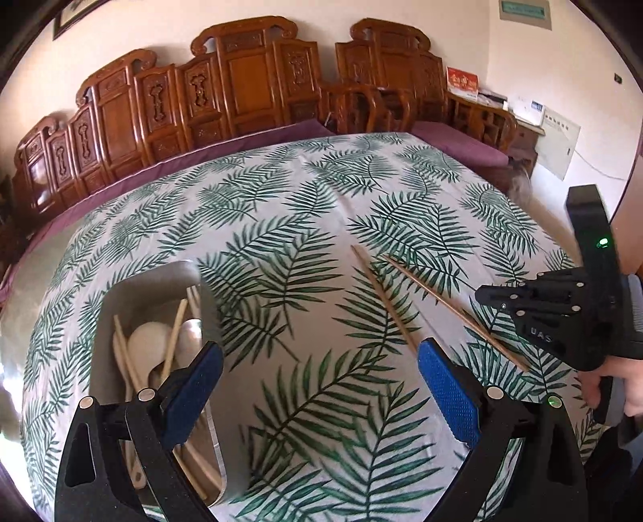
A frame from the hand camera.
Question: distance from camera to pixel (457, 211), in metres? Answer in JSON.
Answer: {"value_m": 0.339}

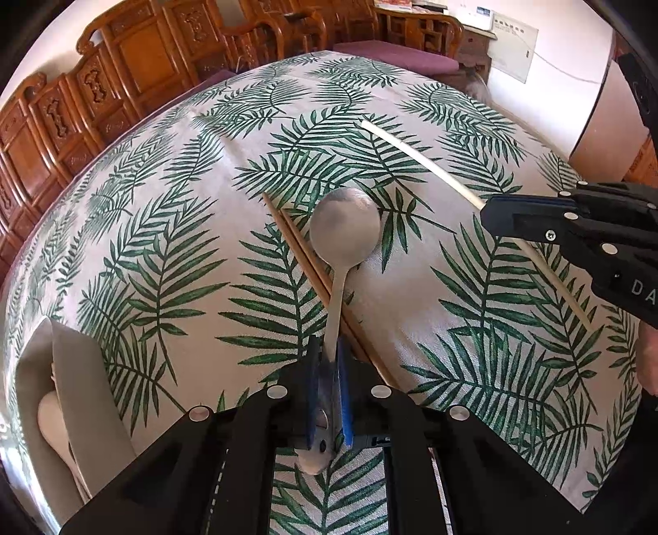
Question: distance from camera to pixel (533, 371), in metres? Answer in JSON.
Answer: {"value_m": 0.110}

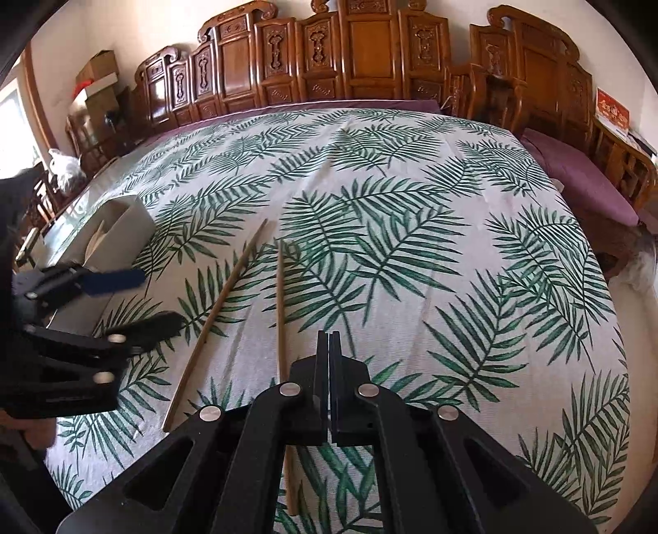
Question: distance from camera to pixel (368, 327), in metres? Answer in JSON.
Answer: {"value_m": 0.163}

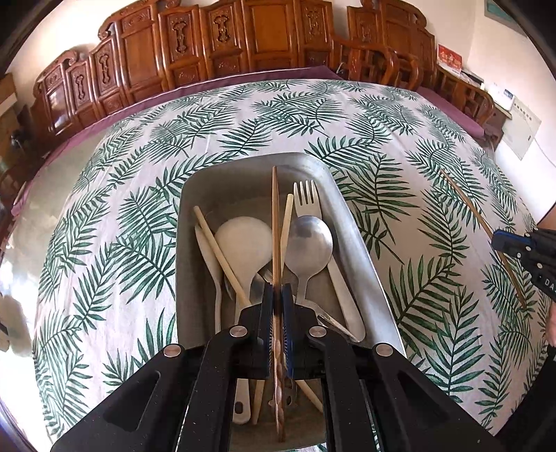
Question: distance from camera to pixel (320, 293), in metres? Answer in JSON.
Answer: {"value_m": 0.165}

